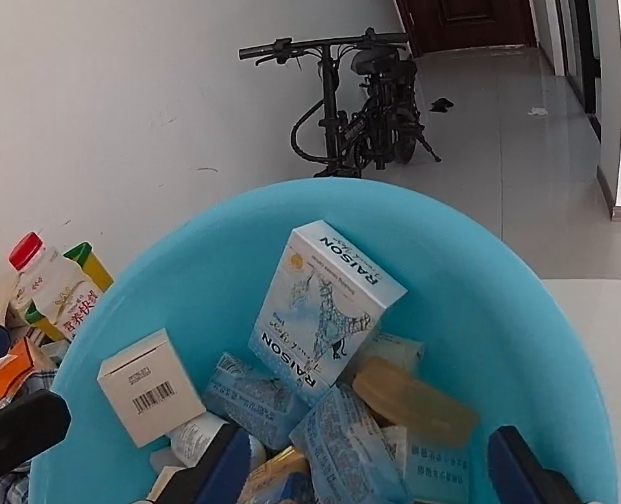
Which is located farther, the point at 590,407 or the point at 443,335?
the point at 443,335

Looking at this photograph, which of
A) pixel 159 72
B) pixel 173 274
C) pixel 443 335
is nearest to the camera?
pixel 443 335

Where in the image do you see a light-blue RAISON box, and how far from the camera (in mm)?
(325, 306), 181 mm

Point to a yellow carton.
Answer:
[87, 267]

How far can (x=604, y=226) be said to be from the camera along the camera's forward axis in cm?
119.3

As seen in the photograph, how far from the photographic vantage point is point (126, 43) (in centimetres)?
92.7

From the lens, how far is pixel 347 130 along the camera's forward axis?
1.313 m

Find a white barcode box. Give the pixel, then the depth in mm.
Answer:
(149,387), 209 mm

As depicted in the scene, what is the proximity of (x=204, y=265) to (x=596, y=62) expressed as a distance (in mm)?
2399

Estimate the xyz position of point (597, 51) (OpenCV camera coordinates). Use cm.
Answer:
(147.5, -120.9, 157.2)

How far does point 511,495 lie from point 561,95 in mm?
2796

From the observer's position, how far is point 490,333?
0.425 ft

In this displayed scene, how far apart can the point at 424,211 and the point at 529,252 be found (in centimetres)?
130.7

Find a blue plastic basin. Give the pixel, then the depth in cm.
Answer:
(549, 359), 10.0 cm

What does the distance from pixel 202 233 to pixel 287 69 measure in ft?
5.337

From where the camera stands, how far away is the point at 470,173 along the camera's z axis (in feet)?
5.691

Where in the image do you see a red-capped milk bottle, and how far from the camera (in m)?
(48, 287), 0.339 m

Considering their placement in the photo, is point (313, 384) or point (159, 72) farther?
point (159, 72)

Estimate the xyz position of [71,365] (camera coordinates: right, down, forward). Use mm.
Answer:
(-164, 67, 227)

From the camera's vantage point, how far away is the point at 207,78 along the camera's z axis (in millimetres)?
1225

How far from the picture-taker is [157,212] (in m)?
1.044

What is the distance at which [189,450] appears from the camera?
0.690 feet
